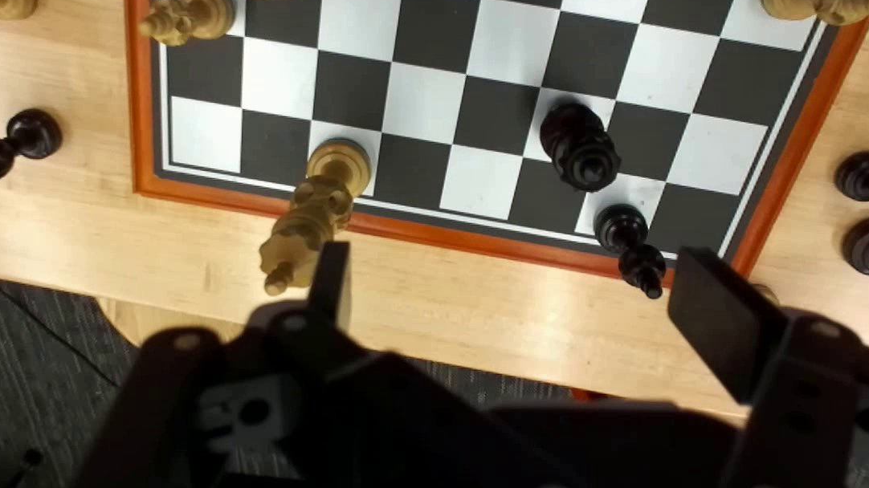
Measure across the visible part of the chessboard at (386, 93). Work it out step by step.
Real size ≈ 38.2 cm
Edge pixels: (131, 93), (835, 93)
Apparent size = 835 - 131 = 704 px
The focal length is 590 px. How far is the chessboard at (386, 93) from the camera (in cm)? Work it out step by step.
Depth = focal length * real size / apparent size = 590 * 38.2 / 704 = 32.0 cm
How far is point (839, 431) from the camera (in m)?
0.082
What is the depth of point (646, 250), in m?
0.298
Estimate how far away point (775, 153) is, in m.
0.318
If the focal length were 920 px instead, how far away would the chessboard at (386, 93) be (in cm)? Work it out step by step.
Depth = focal length * real size / apparent size = 920 * 38.2 / 704 = 49.9 cm
